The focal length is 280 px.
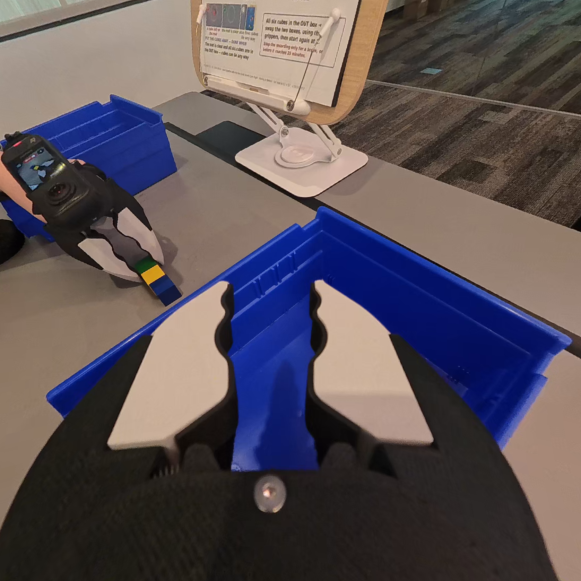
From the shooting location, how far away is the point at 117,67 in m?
2.315

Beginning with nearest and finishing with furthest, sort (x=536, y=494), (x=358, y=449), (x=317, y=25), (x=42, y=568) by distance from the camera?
1. (x=42, y=568)
2. (x=358, y=449)
3. (x=536, y=494)
4. (x=317, y=25)

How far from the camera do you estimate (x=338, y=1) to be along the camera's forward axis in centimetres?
29.6

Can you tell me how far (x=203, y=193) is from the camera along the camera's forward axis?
19.90 inches

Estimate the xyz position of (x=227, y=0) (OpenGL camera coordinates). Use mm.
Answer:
(-88, 393, -386)

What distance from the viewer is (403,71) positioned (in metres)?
2.775

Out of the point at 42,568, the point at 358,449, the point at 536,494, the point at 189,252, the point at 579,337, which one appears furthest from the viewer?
the point at 189,252

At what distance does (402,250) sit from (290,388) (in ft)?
0.542

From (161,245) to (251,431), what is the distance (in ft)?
1.031

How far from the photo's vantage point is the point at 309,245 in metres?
0.298

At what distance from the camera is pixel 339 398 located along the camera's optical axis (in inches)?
2.85

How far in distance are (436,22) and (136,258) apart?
5031mm

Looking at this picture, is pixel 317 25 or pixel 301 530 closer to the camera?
pixel 301 530

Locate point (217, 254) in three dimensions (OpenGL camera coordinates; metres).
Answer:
(-0.110, 0.053, -0.406)

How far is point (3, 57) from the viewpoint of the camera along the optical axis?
1852mm

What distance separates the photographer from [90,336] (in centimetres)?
33.4

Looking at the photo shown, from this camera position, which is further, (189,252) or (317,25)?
(189,252)

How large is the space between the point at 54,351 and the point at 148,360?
0.354 meters

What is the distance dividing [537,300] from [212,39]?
559 mm

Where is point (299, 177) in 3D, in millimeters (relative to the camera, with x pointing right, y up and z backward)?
(13, 198, -500)

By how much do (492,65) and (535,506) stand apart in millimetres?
3578

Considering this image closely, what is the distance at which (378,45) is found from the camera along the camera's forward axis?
336.7cm

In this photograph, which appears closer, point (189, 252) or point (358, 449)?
point (358, 449)
